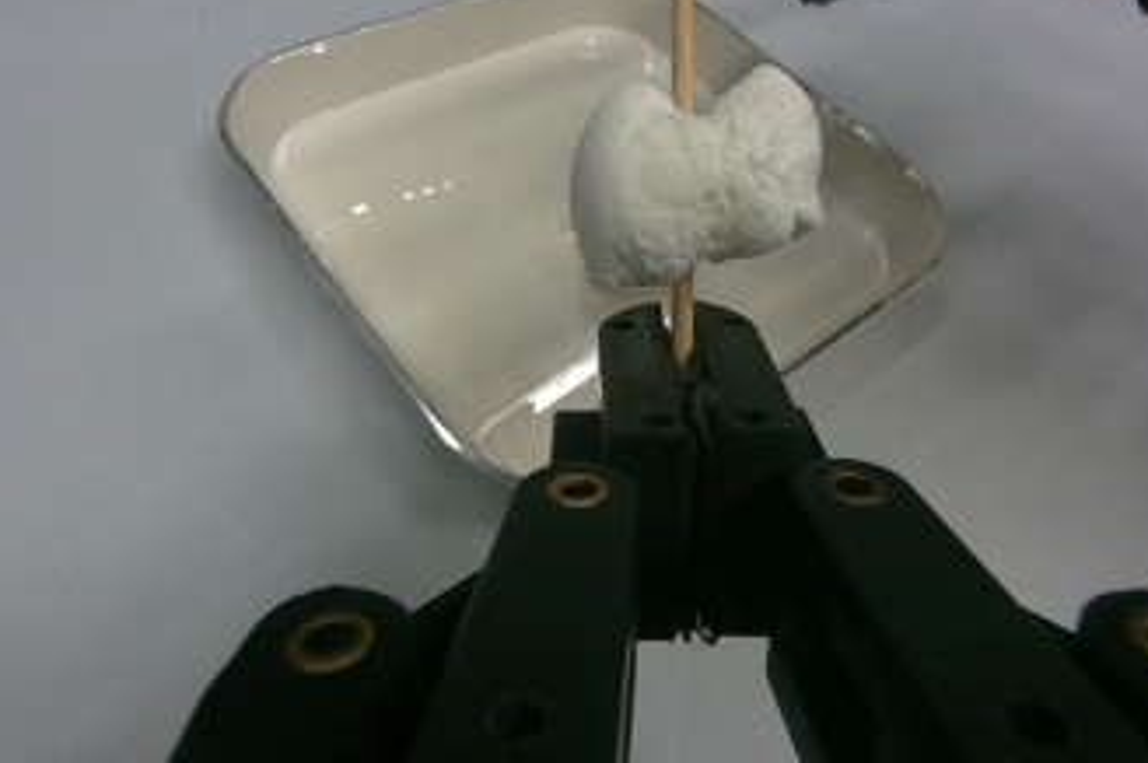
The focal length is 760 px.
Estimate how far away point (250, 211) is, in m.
0.193
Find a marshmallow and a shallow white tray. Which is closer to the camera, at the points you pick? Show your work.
Marshmallow: pixel (694, 183), depth ~ 9.2 cm
Shallow white tray: pixel (400, 127), depth ~ 21.5 cm
Depths: 9.2 < 21.5
Closer to the camera: marshmallow
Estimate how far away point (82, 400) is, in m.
0.157
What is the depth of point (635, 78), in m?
0.244
